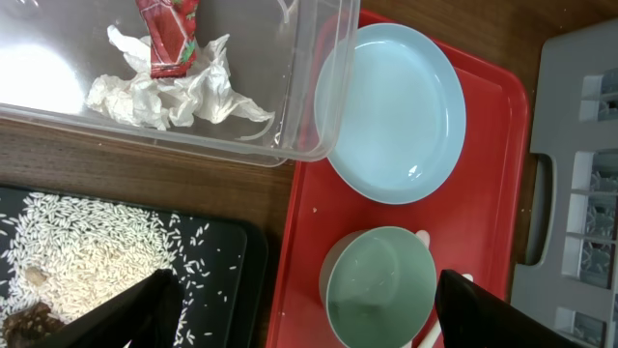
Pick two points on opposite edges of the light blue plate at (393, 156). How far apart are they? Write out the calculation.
Real size ≈ 18.3 cm
Edge pixels: (383, 202), (422, 35)
Size in pixels = √((422 − 383)² + (202 − 35)²) = 171 px
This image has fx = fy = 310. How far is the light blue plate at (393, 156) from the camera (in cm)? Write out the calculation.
Distance = focal length × real size / size in pixels = 310 × 18.3 / 171 = 33.2 cm
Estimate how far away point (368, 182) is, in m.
0.33
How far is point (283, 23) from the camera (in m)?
0.30
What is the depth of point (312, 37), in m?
0.30
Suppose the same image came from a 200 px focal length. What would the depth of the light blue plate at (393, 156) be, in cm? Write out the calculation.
Distance = focal length × real size / size in pixels = 200 × 18.3 / 171 = 21.4 cm
